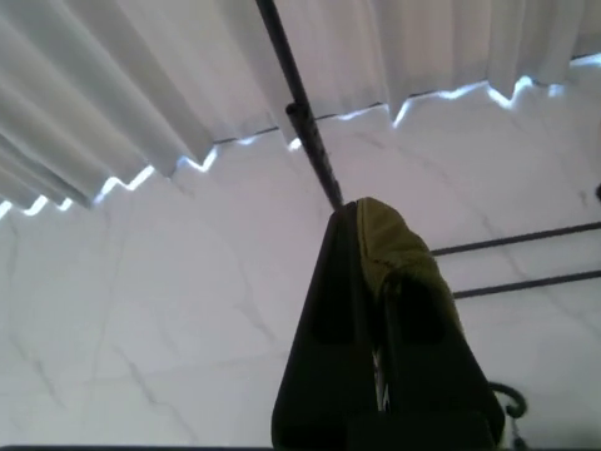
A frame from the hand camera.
sensor-to-spot at column 582, row 420 distance:
90 centimeters.
range to the spot at column 546, row 41:
124 centimeters.
the spot at column 207, row 150 z distance from camera:
167 centimeters.
the spot at column 104, row 176/the spot at column 110, row 368 closer to camera:
The spot at column 110, row 368.
sensor-to-spot at column 576, row 85 distance:
134 centimeters.
straight-line distance the spot at column 546, row 41 to the spot at column 110, row 368:
175 centimeters.
